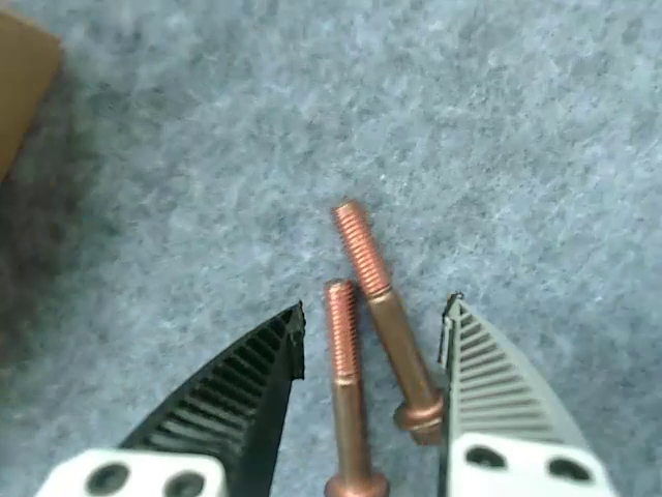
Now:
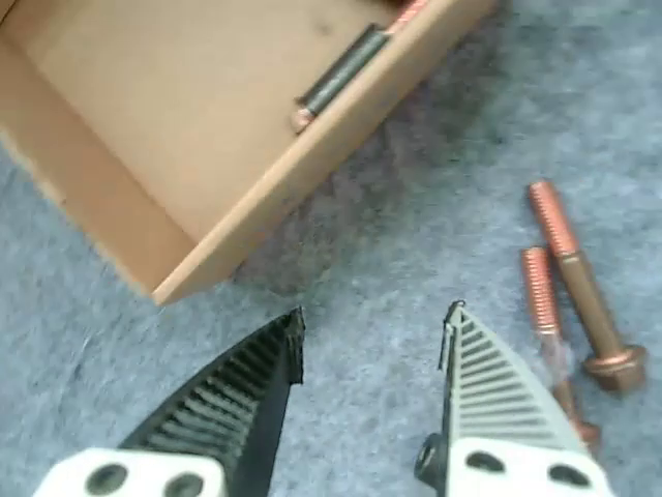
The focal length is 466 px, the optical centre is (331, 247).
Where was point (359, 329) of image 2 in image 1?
[44, 466]
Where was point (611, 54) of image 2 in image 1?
[196, 112]
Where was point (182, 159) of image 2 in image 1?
out of view
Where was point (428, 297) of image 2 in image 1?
[101, 416]
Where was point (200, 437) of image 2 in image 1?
on the gripper
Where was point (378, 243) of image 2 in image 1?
[28, 371]
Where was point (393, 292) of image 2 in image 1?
[63, 419]
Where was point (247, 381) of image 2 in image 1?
on the gripper
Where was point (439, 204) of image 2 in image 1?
[76, 314]
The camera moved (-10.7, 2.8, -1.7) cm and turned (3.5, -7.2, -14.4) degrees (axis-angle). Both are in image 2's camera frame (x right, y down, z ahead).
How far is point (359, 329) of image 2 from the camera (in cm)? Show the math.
Match in image 1: (44, 466)
Lens distortion: small
With the camera's turn undone = (44, 466) rotated by (-3.5, 7.2, 14.4) degrees = (68, 416)
Shift in x = 68 - 359 = -291 px
Pixels from centre = 68 - 331 = -263 px
Depth = (focal length × move right - pixels from centre × move ahead) / shift = (466 × (-10.7) - (-263) × (-1.7)) / (-291) = (-4986.2 - 447.1) / (-291) = -5433.3 / (-291) = 18.7 cm
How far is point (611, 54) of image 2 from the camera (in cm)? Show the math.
Match in image 1: (196, 112)
Lens distortion: small
With the camera's turn undone = (196, 112) rotated by (-3.5, 7.2, 14.4) degrees = (291, 124)
Shift in x = 291 - 611 = -320 px
Pixels from centre = 291 - 331 = -40 px
Depth = (focal length × move right - pixels from centre × move ahead) / shift = (466 × (-10.7) - (-40) × (-1.7)) / (-320) = (-4986.2 - 68) / (-320) = -5054.2 / (-320) = 15.8 cm
